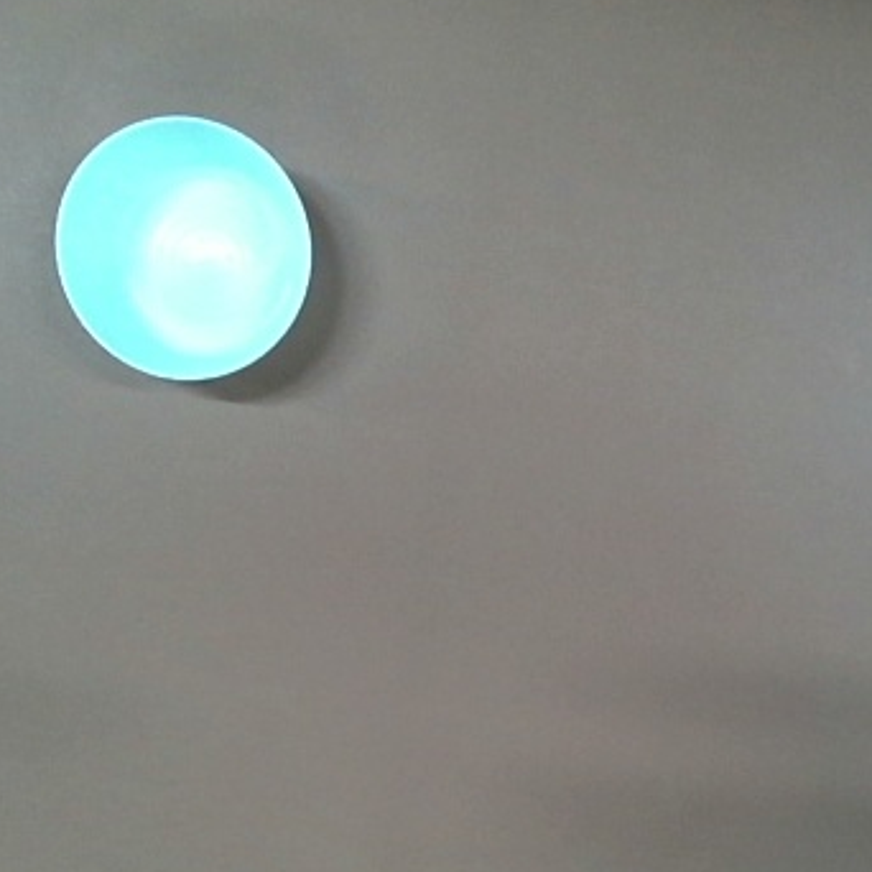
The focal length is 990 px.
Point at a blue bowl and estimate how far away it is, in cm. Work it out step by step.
Pixel: (179, 238)
Endpoints: (183, 118), (183, 381)
Span in the image = 381 − 118 = 263 px
Actual span ≈ 12.1 cm
Depth = focal length × actual span / span in the image = 990 × 12.1 / 263 = 45.5 cm
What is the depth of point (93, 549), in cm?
52.8
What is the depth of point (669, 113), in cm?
49.5
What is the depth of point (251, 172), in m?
0.476
